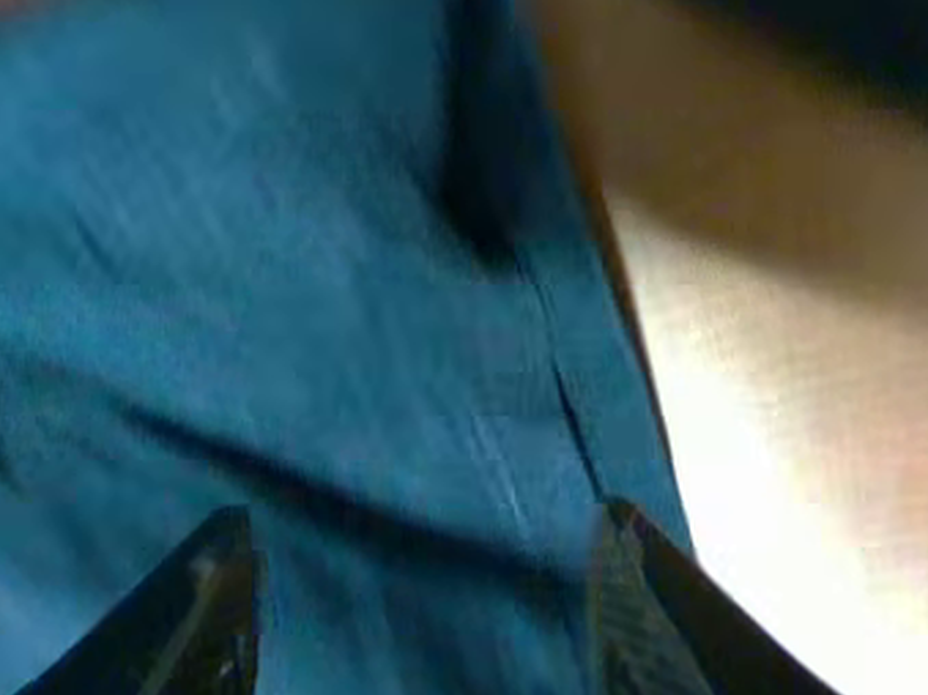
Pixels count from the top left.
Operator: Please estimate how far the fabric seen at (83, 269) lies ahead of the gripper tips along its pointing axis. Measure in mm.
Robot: 82 millimeters.
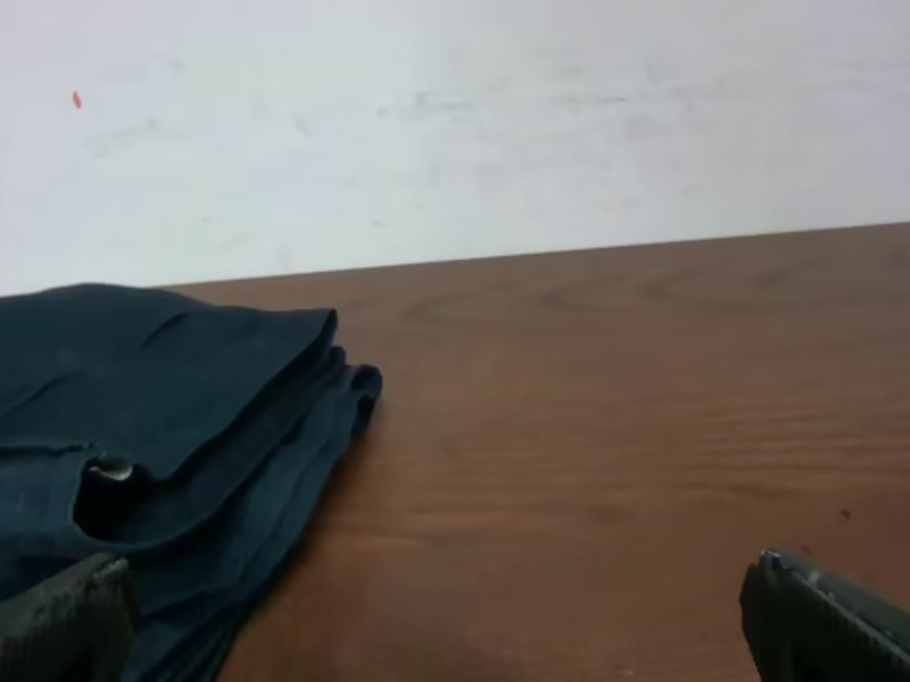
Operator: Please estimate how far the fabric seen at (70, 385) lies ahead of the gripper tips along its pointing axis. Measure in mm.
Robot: 198 millimeters.
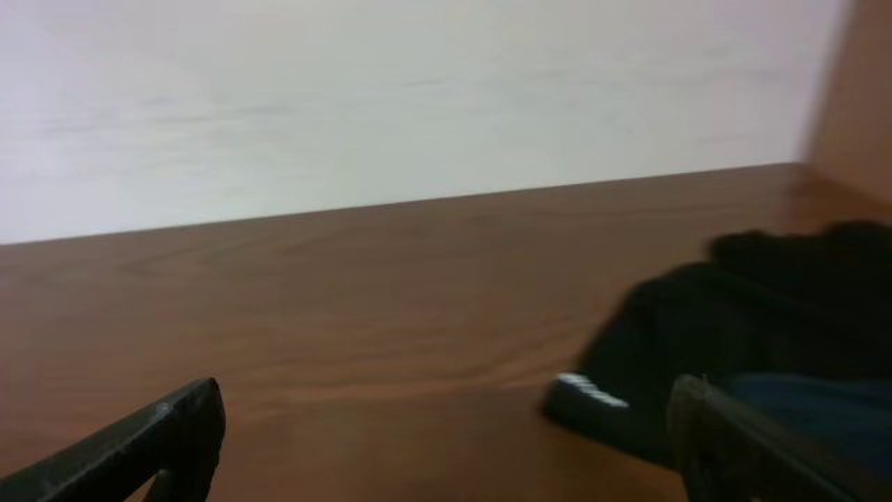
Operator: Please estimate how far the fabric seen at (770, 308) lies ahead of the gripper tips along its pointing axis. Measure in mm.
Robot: 216 millimeters.
